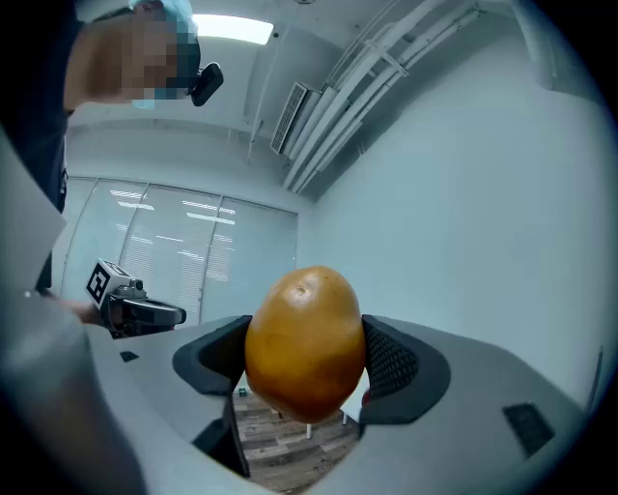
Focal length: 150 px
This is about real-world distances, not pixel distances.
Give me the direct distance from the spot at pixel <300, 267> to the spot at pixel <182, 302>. 148.5cm
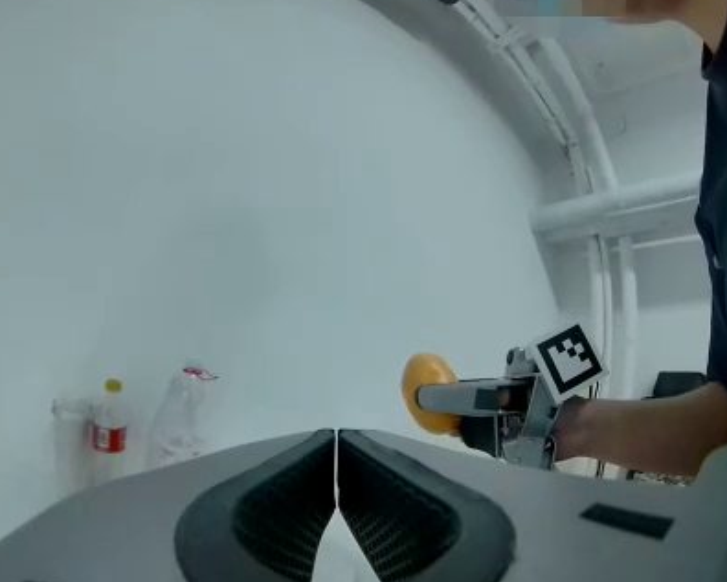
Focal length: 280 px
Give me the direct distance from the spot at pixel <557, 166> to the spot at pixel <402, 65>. 167.4cm
